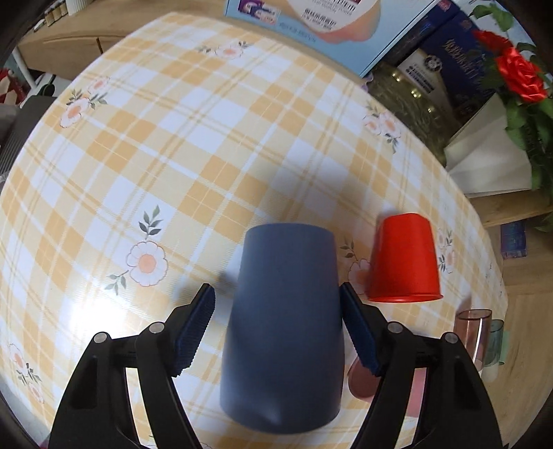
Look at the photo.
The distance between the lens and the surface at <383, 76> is 28.8 cm.
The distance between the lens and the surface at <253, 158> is 15.7 cm.
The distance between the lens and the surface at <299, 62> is 19.5 cm.
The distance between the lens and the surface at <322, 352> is 7.6 cm.
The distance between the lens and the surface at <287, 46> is 19.6 cm.
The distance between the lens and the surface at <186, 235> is 13.4 cm.
